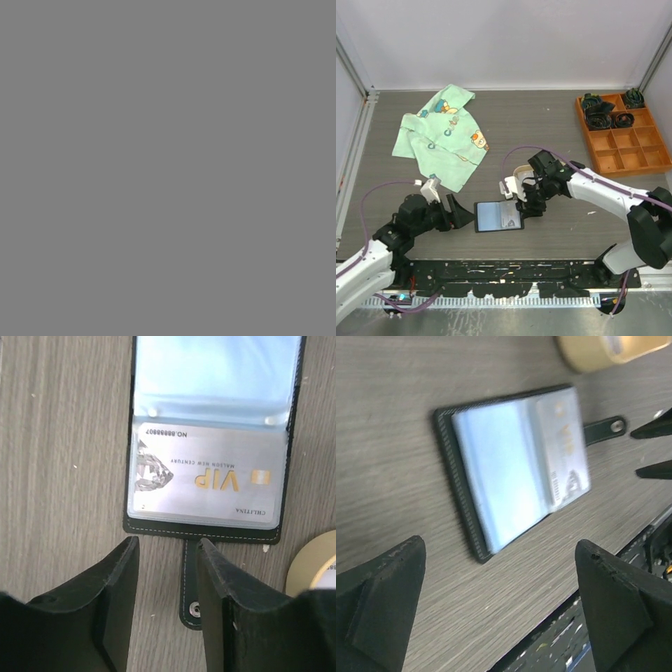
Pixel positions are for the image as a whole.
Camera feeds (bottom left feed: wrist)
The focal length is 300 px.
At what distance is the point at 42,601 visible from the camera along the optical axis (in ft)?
0.240

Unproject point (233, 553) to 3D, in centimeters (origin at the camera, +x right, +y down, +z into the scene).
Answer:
(4.4, 3.3, 20.2)

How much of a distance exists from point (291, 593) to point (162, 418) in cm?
13.4

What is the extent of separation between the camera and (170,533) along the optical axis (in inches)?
7.60

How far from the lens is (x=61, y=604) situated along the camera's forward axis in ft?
0.228

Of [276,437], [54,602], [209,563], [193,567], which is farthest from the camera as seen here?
[193,567]

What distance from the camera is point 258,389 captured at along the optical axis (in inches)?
7.07

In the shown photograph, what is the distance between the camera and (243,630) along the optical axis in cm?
5.1

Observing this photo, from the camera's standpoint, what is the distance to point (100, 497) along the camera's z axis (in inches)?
8.02

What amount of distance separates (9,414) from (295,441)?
187 mm

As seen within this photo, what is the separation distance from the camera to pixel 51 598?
0.076m

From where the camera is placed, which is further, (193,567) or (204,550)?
(193,567)

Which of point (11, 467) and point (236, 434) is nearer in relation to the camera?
point (236, 434)

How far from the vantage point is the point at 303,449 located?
19.1 cm

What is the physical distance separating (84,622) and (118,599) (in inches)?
1.38

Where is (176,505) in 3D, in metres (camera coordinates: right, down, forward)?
(0.006, 0.001, 0.187)
